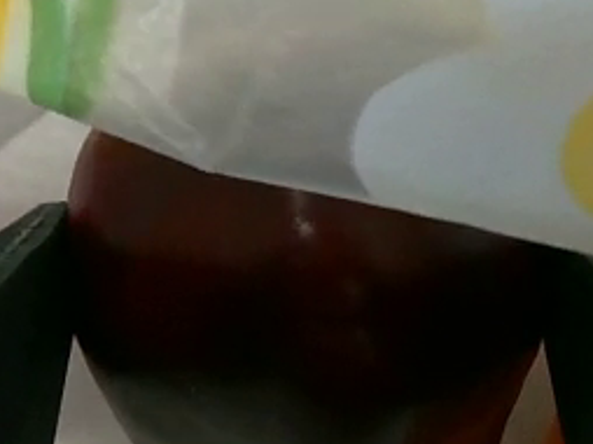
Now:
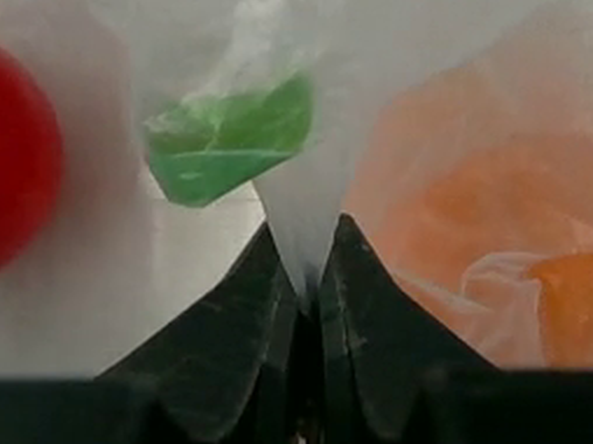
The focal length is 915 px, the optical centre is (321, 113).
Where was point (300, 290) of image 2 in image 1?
on the gripper
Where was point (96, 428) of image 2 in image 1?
on the gripper
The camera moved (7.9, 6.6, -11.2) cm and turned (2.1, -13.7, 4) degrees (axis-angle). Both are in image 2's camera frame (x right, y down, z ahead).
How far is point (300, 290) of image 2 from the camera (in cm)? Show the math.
Same point in image 1: it moves with the camera, so can't triangulate
Depth by eye ≈ 10.4 cm
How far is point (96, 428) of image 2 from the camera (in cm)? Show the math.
Same point in image 1: it moves with the camera, so can't triangulate
Depth by eye ≈ 3.1 cm
